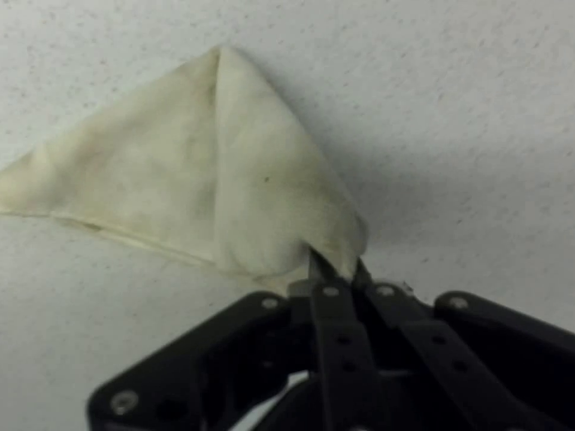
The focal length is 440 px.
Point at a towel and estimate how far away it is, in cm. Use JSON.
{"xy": [145, 161], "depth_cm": 28.9}
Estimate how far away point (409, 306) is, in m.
0.120
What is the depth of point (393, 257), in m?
0.327
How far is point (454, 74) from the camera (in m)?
0.274
